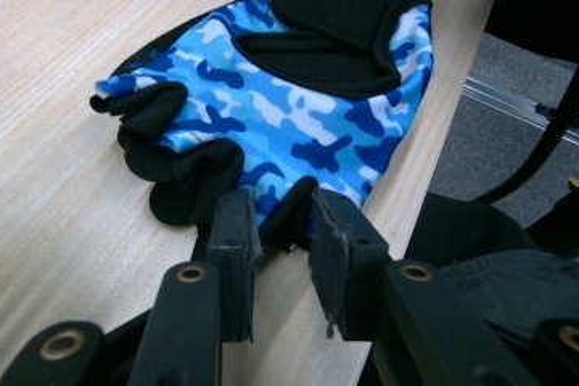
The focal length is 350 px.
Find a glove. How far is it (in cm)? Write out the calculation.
Location: (264, 100)
Edge pixels: (121, 123), (410, 123)
Size in pixels = 410 - 121 = 289 px
Actual size ~ 10.2 cm
Distance from the camera = focal length * actual size / size in pixels = 350 * 10.2 / 289 = 12.4 cm
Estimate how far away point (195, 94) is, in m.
0.120
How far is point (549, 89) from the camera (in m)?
1.194
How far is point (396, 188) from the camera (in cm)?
13.1
